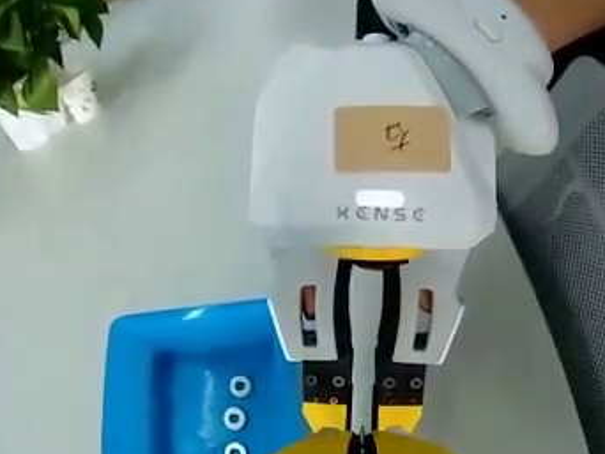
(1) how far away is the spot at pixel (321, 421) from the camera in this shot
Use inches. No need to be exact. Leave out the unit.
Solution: 6
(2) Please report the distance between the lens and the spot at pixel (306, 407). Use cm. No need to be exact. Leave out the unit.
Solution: 15
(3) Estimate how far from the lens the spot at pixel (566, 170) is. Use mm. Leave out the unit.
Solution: 264
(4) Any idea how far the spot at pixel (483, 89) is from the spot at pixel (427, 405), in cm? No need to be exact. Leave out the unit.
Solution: 21
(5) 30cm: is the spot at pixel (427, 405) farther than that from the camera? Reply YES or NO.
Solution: NO.
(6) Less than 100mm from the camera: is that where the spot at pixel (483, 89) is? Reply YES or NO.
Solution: YES.
